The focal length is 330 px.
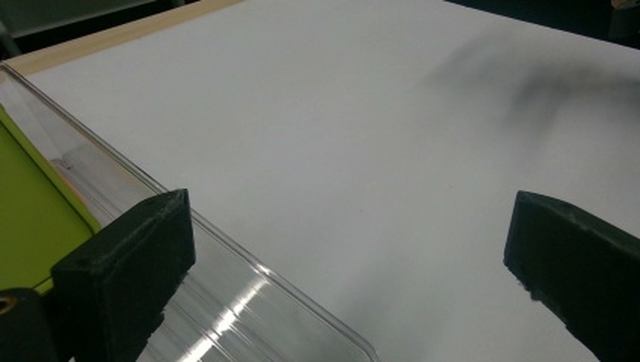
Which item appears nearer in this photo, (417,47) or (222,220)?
(222,220)

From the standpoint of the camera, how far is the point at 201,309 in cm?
16.8

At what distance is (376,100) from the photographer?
0.315m

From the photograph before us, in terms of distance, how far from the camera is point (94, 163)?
0.234m

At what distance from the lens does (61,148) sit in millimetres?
242

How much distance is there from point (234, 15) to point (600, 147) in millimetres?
431

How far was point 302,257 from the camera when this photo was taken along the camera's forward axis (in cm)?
19.4

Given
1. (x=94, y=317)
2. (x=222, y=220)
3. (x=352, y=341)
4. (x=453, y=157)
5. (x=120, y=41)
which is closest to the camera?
(x=94, y=317)

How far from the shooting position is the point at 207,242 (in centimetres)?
19.6

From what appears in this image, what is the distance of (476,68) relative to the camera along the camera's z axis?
37.3 centimetres

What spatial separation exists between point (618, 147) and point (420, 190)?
0.206 m

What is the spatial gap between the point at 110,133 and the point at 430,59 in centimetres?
33.6

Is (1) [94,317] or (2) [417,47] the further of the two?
(2) [417,47]

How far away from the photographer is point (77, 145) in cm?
24.5

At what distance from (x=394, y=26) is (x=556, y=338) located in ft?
1.301

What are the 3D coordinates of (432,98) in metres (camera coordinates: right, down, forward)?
(0.112, -0.082, 0.325)

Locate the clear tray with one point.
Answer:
(189, 279)

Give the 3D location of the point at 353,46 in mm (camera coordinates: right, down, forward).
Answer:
(41, -163, 393)
